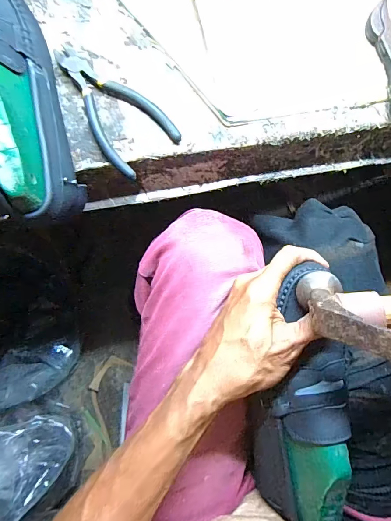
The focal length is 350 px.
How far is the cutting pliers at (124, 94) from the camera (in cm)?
36.4
